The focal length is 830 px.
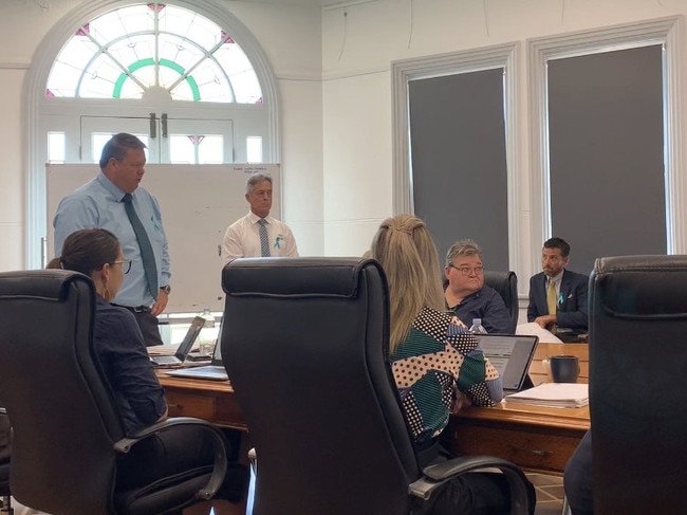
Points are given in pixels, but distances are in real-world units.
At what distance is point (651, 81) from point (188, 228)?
11.6ft

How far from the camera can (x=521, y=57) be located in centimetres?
618

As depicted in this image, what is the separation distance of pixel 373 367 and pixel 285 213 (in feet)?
17.5

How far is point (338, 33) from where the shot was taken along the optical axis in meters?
6.88

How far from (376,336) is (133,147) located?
7.79 feet

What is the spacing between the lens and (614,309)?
135 centimetres

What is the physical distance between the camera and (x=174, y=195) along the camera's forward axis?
6.32m

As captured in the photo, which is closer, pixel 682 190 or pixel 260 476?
pixel 260 476

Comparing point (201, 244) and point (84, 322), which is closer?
point (84, 322)

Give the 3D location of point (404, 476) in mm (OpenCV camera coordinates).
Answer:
(122, 440, 1675)

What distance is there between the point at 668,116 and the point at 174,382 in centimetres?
438

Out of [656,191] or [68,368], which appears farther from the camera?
[656,191]

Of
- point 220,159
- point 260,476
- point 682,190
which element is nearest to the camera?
point 260,476

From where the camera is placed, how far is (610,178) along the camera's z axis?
19.6ft

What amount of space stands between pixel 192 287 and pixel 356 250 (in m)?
1.36

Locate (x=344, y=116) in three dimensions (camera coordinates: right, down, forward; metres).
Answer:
(0.00, -1.16, 6.88)

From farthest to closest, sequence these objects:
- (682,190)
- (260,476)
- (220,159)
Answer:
(220,159) → (682,190) → (260,476)

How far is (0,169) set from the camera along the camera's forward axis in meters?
6.26

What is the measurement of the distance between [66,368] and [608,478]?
1.28 metres

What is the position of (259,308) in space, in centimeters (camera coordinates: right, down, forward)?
(-18, 11, 178)

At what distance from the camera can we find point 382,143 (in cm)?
670

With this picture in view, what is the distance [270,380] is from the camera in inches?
69.5

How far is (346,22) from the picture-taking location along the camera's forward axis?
6852 millimetres
